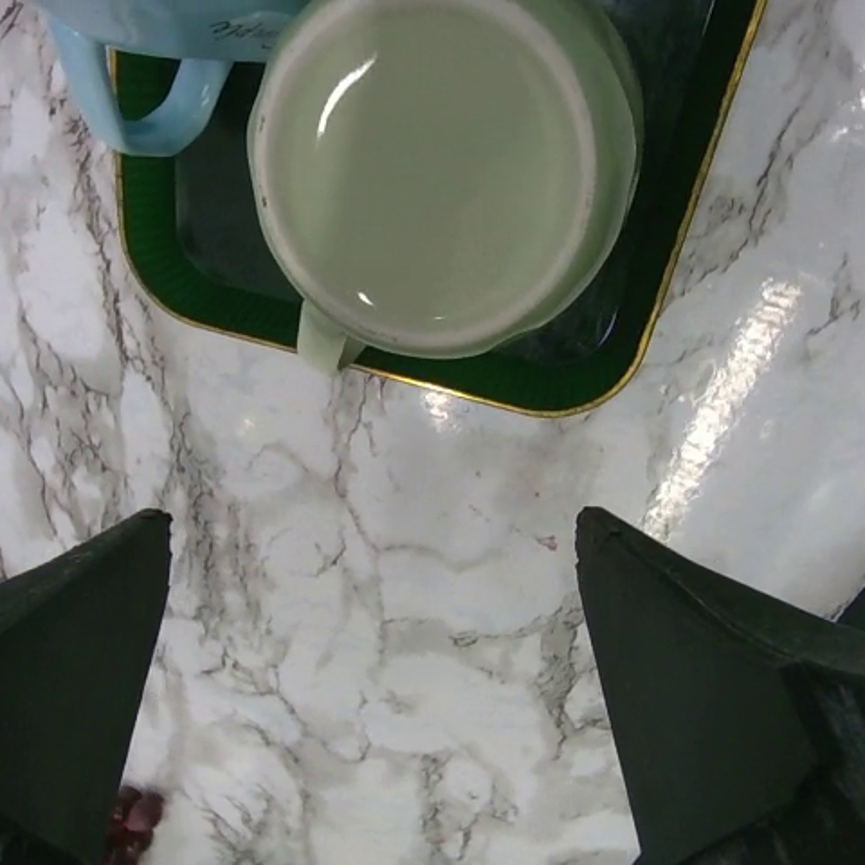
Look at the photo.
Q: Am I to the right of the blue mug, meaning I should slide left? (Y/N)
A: Y
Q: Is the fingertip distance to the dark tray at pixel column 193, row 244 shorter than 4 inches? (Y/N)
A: N
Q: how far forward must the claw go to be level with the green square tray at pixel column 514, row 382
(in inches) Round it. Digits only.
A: 3
